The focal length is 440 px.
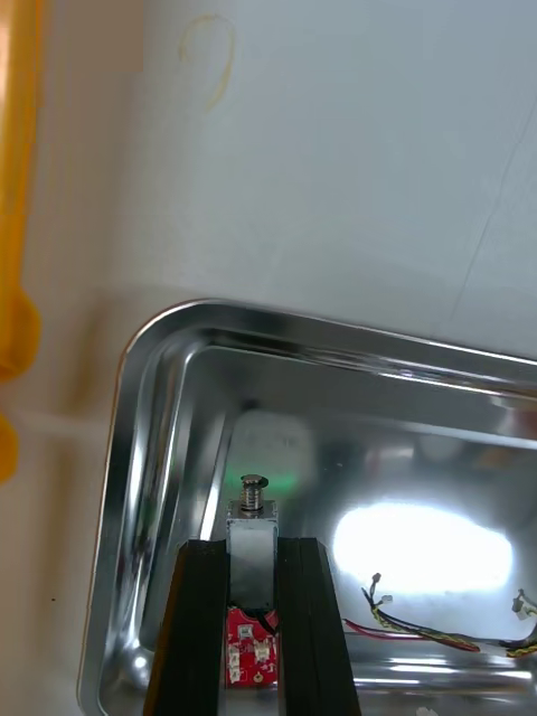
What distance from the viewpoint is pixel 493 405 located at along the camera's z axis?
24.0 cm

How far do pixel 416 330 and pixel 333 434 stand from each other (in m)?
0.069

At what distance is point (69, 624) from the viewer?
257 mm

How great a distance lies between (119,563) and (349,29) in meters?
0.263

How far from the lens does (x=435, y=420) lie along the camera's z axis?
238mm

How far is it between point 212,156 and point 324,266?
0.070m

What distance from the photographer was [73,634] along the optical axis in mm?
259

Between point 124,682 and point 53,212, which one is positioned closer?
point 53,212

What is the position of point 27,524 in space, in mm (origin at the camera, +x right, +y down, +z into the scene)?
(-124, 95, 234)

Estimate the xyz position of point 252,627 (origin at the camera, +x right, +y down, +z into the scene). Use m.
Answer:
(-0.003, 0.164, 0.255)

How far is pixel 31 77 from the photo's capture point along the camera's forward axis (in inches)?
6.72

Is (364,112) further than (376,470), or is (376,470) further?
(376,470)

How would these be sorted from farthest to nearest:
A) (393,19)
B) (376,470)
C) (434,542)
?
1. (434,542)
2. (376,470)
3. (393,19)

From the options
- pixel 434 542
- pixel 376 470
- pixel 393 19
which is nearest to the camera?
pixel 393 19

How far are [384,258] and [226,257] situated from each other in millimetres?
75

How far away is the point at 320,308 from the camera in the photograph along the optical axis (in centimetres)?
21.4

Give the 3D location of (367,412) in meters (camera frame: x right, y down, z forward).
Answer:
(0.058, 0.034, 0.232)

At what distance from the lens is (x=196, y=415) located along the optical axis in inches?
8.72

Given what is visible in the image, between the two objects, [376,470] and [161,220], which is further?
[376,470]

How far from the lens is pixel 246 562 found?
0.101 m

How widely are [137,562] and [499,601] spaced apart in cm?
23.7

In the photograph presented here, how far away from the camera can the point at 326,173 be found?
0.195m

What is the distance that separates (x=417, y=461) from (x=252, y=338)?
0.399 feet
